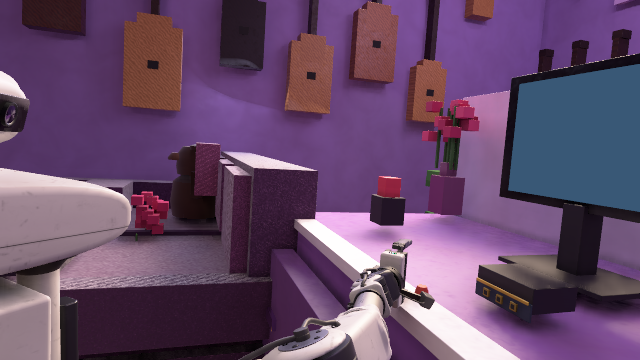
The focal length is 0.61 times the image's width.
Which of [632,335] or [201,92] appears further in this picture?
[201,92]

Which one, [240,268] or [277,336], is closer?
[277,336]

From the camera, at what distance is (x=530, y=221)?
6.422 feet

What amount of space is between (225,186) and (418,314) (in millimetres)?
1623

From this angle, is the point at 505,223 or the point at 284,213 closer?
the point at 284,213

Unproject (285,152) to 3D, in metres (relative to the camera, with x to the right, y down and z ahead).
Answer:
(-0.395, -0.315, 4.509)

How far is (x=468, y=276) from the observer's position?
1.261 metres

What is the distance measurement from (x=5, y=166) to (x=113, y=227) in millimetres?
4230

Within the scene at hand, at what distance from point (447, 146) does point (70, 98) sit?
3.569 meters

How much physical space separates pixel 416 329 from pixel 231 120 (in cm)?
379.6

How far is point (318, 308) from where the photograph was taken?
46.41 inches

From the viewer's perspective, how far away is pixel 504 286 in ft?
3.119

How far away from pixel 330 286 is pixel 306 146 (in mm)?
3289

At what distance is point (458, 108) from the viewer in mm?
2170

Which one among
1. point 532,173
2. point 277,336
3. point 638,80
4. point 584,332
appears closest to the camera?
point 584,332

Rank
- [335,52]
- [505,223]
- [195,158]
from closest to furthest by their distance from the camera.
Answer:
[505,223], [195,158], [335,52]

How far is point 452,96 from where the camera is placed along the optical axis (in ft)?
16.695

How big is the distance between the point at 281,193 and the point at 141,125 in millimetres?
2853

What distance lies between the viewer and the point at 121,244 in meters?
2.546

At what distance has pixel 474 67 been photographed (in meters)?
5.144

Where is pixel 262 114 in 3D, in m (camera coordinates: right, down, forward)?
(-0.641, -0.731, 4.388)

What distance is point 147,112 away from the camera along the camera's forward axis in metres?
4.039

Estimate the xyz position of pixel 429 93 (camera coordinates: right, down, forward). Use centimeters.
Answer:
(132.3, -104.5, 475.4)
